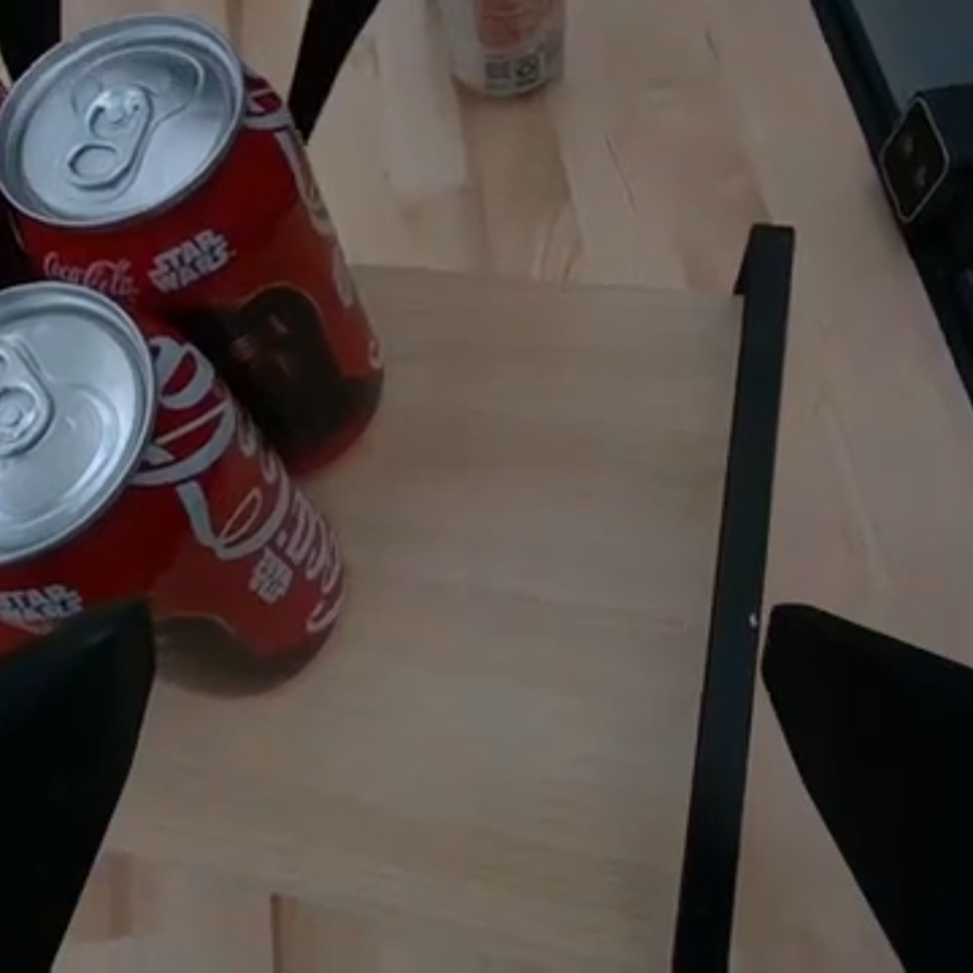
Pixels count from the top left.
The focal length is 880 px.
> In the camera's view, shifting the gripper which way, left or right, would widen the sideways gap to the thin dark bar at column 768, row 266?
left
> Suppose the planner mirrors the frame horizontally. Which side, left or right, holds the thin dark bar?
left
